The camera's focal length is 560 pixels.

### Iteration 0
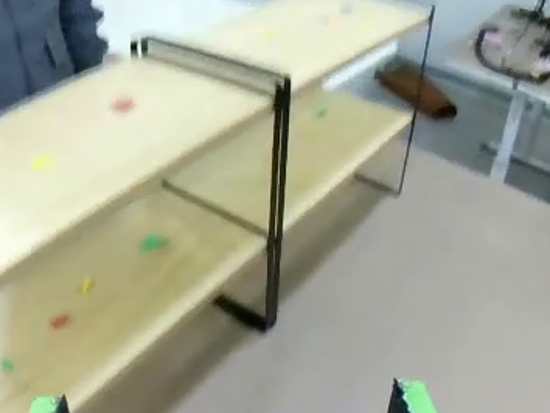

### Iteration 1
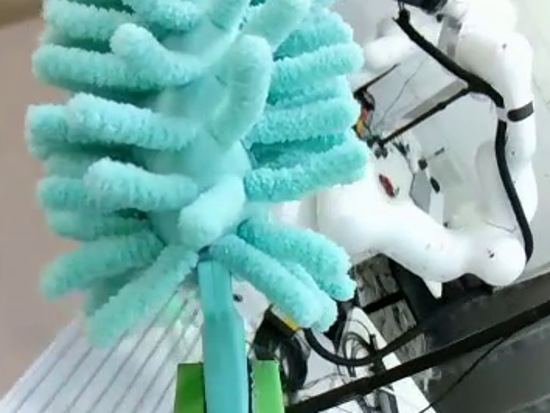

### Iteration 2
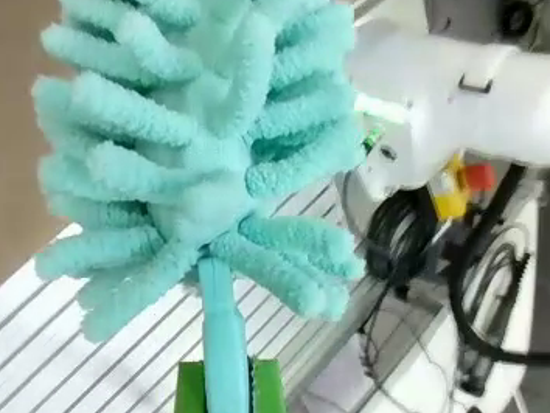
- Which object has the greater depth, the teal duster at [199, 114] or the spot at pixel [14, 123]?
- My answer is the spot at pixel [14, 123].
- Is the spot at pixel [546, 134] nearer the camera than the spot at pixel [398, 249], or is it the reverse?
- That would be the spot at pixel [546, 134].
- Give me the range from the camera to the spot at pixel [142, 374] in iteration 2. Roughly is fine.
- 54 centimeters or so.
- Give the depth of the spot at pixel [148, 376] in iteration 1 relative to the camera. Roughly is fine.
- 73 centimeters from the camera.
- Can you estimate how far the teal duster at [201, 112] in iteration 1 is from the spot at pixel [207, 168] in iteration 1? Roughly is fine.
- Just about 1 centimeter.
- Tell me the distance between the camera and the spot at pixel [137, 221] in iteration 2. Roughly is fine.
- Around 14 centimeters.
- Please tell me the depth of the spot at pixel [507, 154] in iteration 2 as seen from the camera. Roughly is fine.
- Looks like 53 centimeters.
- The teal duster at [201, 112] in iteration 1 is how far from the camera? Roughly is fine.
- The camera is 11 centimeters from the teal duster at [201, 112] in iteration 1.
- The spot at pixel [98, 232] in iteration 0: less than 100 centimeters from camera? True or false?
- True.
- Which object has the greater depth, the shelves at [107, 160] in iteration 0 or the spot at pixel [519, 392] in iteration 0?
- The spot at pixel [519, 392] in iteration 0 is more distant.
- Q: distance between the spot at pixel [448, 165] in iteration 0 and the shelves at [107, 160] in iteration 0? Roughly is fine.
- 83 centimeters or so.
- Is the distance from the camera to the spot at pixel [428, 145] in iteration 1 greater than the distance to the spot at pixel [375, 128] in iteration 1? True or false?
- True.
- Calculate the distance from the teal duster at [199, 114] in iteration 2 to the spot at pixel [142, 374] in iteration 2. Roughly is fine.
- I'd say 46 centimeters.
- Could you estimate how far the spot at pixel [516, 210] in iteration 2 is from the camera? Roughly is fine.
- About 87 centimeters.
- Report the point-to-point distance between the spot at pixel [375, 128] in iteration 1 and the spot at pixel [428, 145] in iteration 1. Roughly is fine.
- Just about 70 centimeters.
